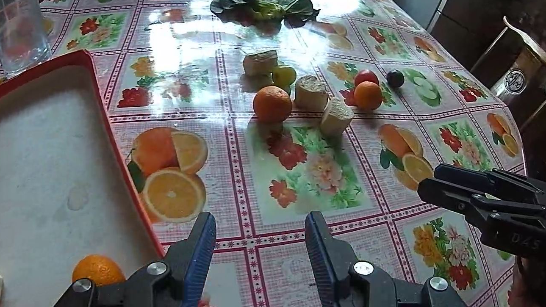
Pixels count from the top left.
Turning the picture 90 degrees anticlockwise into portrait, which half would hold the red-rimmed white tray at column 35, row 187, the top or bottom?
bottom
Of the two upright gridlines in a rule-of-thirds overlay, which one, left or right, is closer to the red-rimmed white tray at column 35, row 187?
left
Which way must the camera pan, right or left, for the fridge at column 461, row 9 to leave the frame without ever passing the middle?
left
